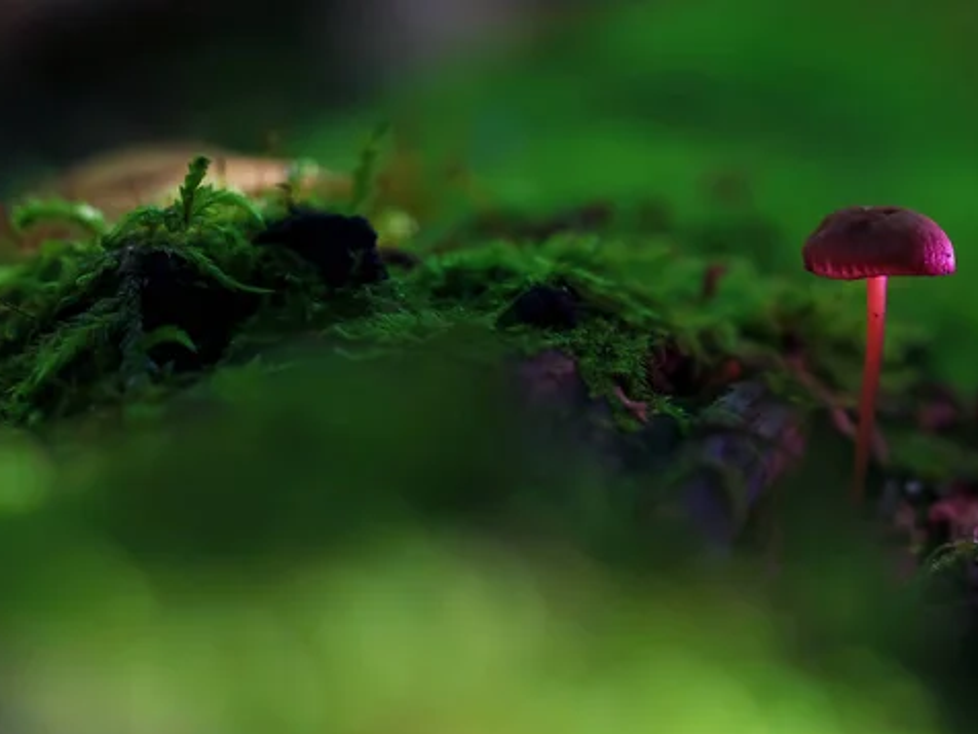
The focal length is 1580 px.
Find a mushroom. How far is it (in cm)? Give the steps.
Location: (876, 264)
Edge pixels: (857, 500), (882, 206)
Size in the image = sqrt((882 - 857)^2 + (500 - 206)^2) = 295 px
Actual size: about 2.5 cm
Distance from the camera = focal length * actual size / size in the image = 1580 * 2.5 / 295 = 13.4 cm
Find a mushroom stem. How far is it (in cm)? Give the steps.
Location: (870, 383)
Edge pixels: (857, 500), (880, 278)
Size in the image = sqrt((880 - 857)^2 + (500 - 278)^2) = 223 px
Actual size: about 1.9 cm
Distance from the camera = focal length * actual size / size in the image = 1580 * 1.9 / 223 = 13.5 cm
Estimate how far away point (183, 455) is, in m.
0.094
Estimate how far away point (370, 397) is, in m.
0.098
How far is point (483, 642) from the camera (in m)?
0.089
